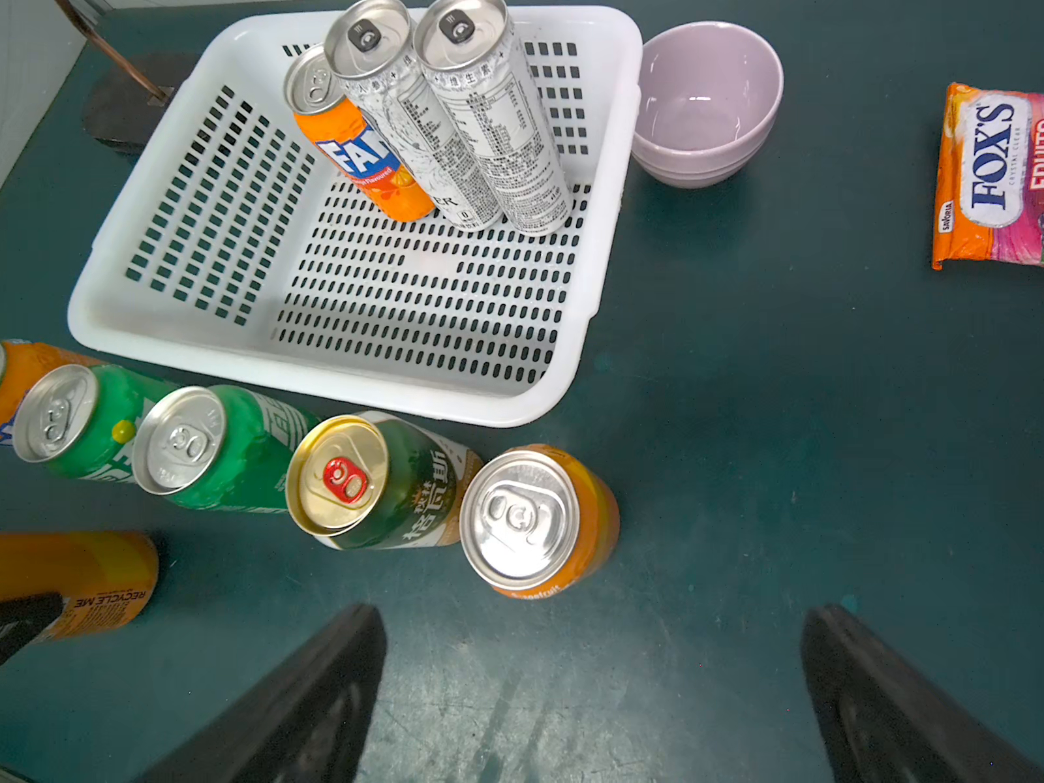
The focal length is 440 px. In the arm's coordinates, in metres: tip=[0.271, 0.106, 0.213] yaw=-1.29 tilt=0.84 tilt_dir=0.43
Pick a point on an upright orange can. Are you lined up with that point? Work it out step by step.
Upright orange can: at (80, 575)
Where the gripper would land if lowered straight down: (635, 588)
Error right in the picture ≈ -0.366 m
Error up in the picture ≈ 0.002 m
Picture right, in the arm's axes = (cos(yaw), sin(yaw)) = (cos(-1.29), sin(-1.29)) = (0.277, -0.961)
Picture up, in the arm's axes = (-sin(yaw), cos(yaw)) = (0.961, 0.277)
Move = error right * picture right + error up * picture up = -0.366 * (0.277, -0.961) + 0.002 * (0.961, 0.277) = (-0.099, 0.352) m
New position = tip + move = (0.271, 0.106) + (-0.099, 0.352) = (0.172, 0.458) m
Distance to move = sqrt((-0.099)^2 + 0.352^2) = 0.366 m
Lined up (within 0.02 m)? 0.366 >= 0.02, so no
